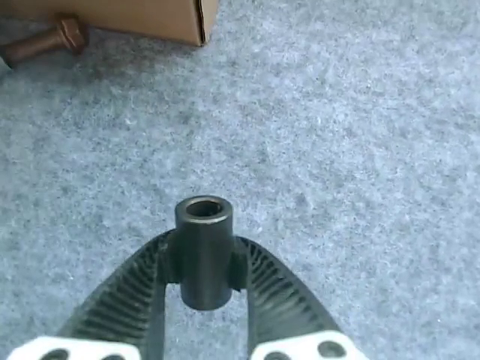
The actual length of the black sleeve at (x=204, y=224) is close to 39 mm.
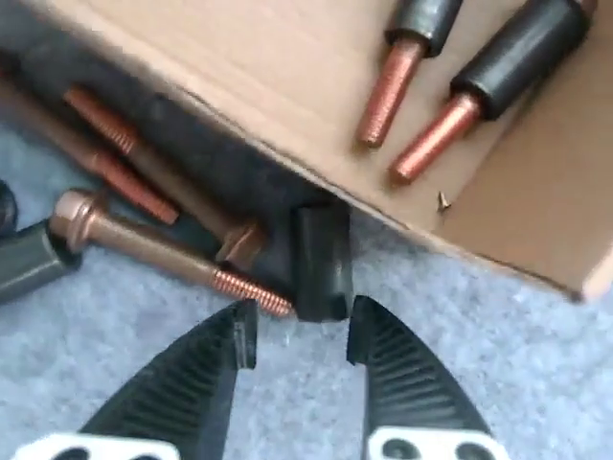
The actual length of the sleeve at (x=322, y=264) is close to 34 mm.
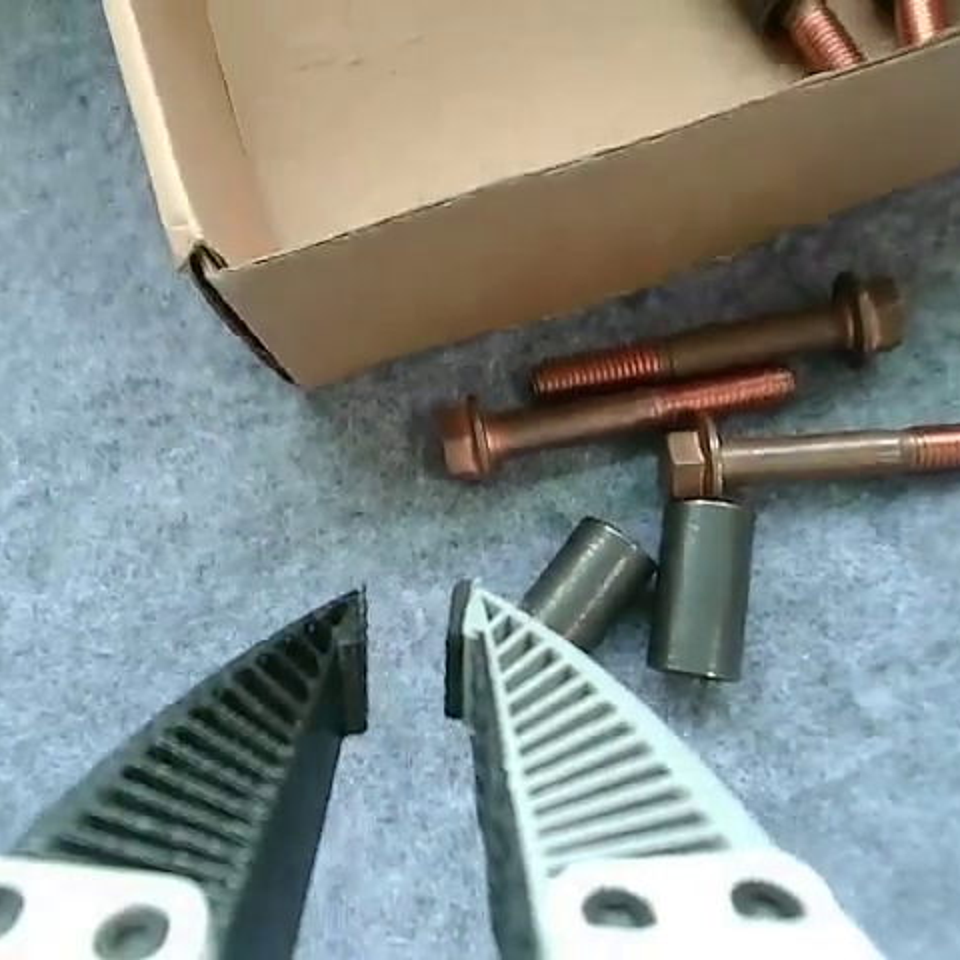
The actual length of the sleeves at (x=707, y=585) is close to 33 mm.
